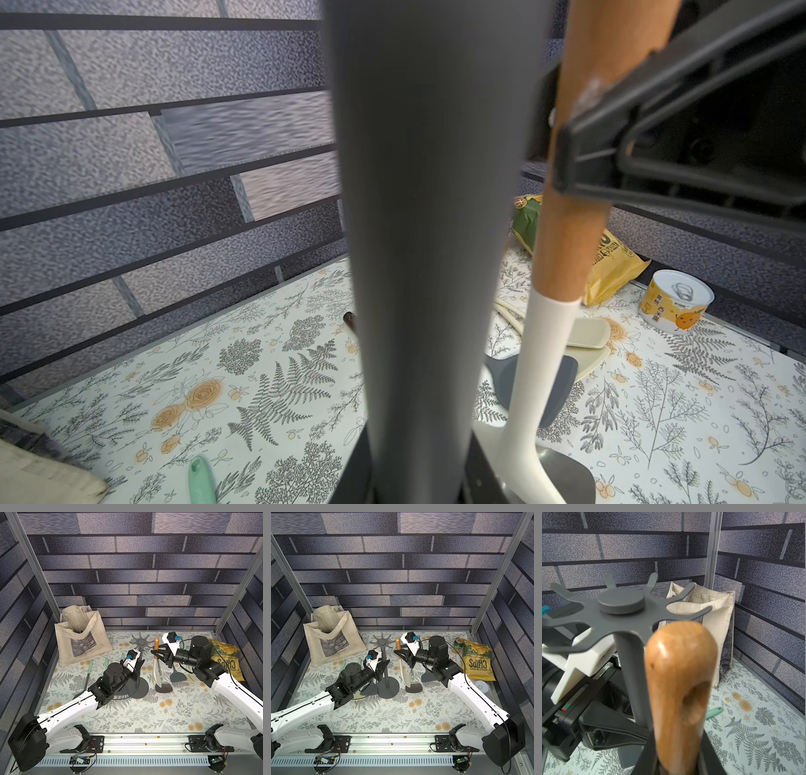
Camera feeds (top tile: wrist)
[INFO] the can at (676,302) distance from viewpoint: 43.1 cm
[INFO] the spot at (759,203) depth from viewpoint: 6.7 cm
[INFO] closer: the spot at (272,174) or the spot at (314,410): the spot at (314,410)
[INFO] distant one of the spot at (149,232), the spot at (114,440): the spot at (149,232)
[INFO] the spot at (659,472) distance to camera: 31.1 cm
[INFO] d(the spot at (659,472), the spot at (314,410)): 39.0 cm
